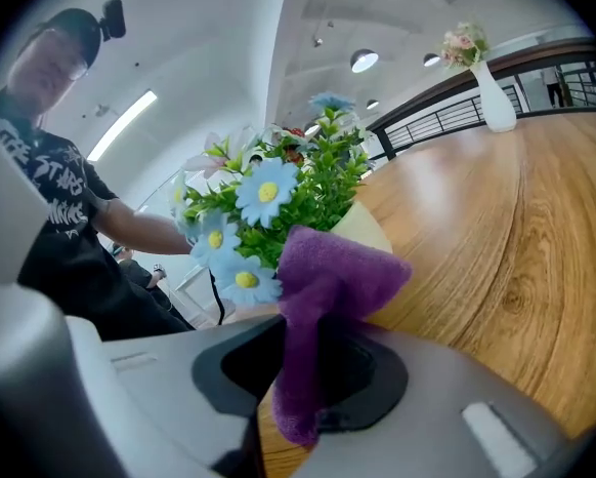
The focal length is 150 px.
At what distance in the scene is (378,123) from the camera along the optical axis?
0.801 m

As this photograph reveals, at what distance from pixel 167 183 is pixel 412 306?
11.062 feet

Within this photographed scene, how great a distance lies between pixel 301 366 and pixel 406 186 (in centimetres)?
35.5

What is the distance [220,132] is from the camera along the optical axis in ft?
7.597

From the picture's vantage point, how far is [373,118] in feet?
14.113

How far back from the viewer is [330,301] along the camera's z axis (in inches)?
3.88

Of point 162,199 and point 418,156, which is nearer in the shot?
point 418,156

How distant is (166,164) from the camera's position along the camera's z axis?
6.956 ft

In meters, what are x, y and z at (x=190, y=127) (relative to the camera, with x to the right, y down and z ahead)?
(-1.958, -2.001, 2.126)

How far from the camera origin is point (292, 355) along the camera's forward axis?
0.095 meters

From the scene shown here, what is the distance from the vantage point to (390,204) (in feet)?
0.832

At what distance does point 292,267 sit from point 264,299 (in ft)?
0.090

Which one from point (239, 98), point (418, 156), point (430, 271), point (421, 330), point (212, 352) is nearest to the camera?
point (212, 352)

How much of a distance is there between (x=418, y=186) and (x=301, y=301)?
30.5 centimetres

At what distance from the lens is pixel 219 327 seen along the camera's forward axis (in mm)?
72

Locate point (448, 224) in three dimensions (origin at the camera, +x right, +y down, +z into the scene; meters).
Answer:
(0.170, -0.017, 0.132)

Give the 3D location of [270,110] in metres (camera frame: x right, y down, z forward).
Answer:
(-0.436, -1.986, 1.968)

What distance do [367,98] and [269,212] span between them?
659.7 cm

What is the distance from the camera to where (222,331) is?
0.068 meters

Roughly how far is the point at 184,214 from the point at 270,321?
0.100 metres

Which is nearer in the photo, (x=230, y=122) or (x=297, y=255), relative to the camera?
(x=297, y=255)

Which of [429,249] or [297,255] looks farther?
[429,249]

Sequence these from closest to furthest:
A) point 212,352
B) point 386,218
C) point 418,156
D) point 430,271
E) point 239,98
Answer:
point 212,352, point 430,271, point 386,218, point 418,156, point 239,98
